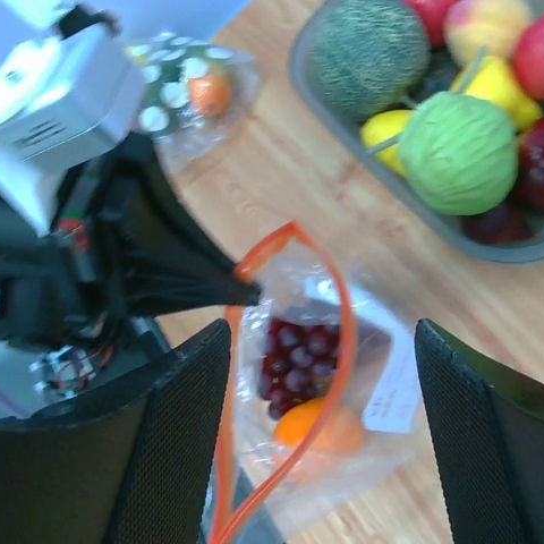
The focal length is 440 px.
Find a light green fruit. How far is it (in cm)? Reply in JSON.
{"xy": [457, 147], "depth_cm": 31.2}
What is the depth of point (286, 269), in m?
0.294
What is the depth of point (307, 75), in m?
0.442
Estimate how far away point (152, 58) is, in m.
0.551
